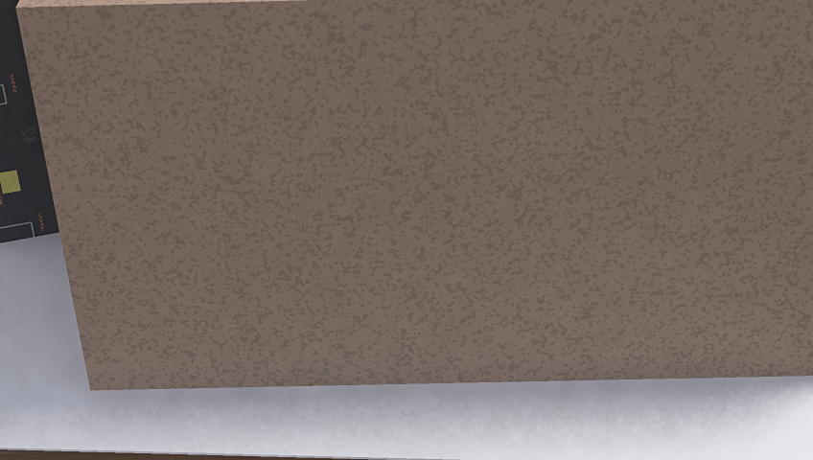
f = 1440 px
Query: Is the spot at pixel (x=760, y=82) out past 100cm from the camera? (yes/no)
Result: No
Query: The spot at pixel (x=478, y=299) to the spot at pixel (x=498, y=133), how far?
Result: Measured point to point, the spot at pixel (x=478, y=299) and the spot at pixel (x=498, y=133) are 9.6cm apart.
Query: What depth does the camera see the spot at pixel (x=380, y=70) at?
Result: The range from the camera to the spot at pixel (x=380, y=70) is 65.3cm.
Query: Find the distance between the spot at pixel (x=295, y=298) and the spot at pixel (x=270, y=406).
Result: The Euclidean distance from the spot at pixel (x=295, y=298) to the spot at pixel (x=270, y=406) measures 6.2cm.
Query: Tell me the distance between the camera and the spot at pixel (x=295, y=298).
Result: The spot at pixel (x=295, y=298) sits 72.4cm from the camera.
